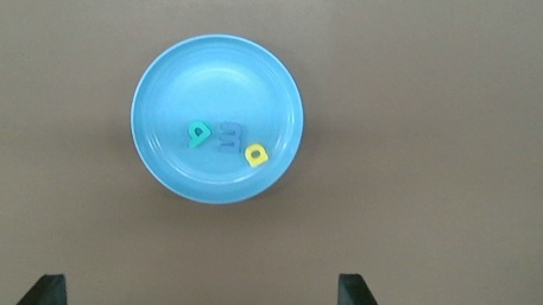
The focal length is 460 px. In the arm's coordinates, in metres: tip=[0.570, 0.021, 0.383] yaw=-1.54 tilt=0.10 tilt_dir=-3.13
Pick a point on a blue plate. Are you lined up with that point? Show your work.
Blue plate: pixel (218, 108)
Spot straight below the gripper: (225, 103)
Offset right in the picture ~ -0.008 m
Offset up in the picture ~ -0.006 m
Picture right, in the arm's axes = (cos(yaw), sin(yaw)) = (cos(-1.54), sin(-1.54)) = (0.031, -1.000)
Picture up, in the arm's axes = (-sin(yaw), cos(yaw)) = (1.000, 0.031)
Move = offset right * picture right + offset up * picture up = -0.008 * (0.031, -1.000) + (-0.006) * (1.000, 0.031) = (-0.006, 0.008) m
New position = tip + move = (0.570, 0.021) + (-0.006, 0.008) = (0.564, 0.029) m
Length of the move = sqrt((-0.006)**2 + 0.008**2) = 0.010 m
Lined up (within 0.02 m)? 0.010 < 0.02, so yes
